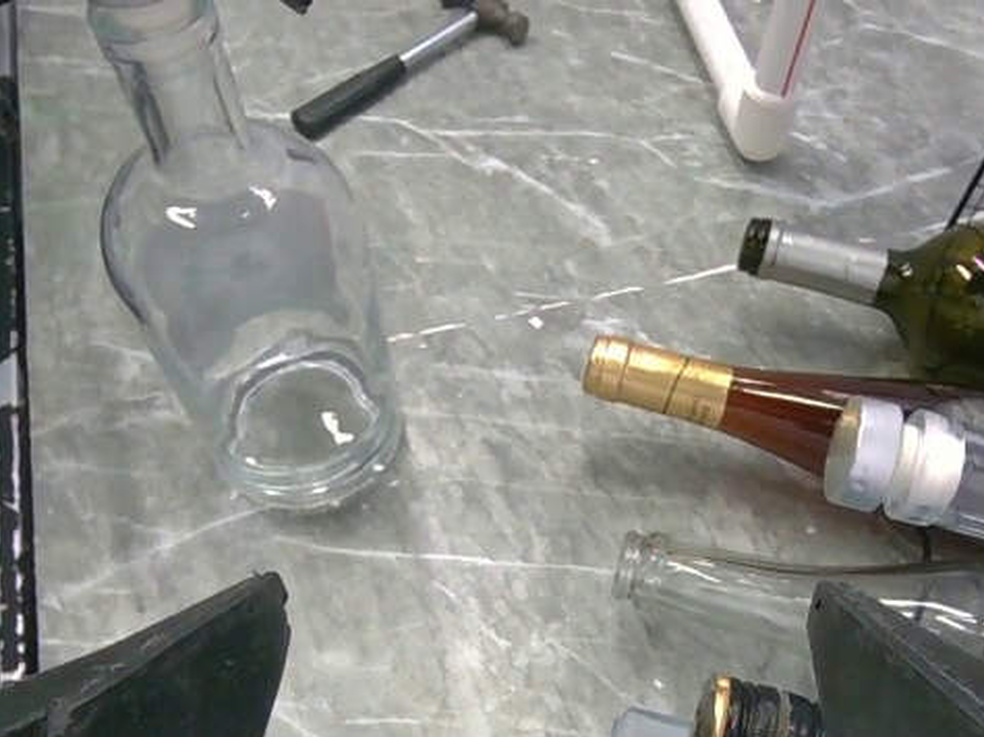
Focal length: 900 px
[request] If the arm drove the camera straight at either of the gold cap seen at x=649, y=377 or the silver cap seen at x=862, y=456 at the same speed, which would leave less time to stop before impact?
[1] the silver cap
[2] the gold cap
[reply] [1] the silver cap
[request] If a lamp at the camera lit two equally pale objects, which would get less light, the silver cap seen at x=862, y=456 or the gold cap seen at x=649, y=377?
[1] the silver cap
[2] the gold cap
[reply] [2] the gold cap
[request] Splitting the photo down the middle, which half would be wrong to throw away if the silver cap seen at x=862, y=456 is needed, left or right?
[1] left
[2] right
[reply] [2] right
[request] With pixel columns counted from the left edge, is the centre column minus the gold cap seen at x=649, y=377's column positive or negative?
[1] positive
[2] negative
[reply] [2] negative
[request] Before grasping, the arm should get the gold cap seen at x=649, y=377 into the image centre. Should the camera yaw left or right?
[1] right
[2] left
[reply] [1] right
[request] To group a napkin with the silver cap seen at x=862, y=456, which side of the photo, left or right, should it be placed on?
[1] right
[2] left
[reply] [1] right
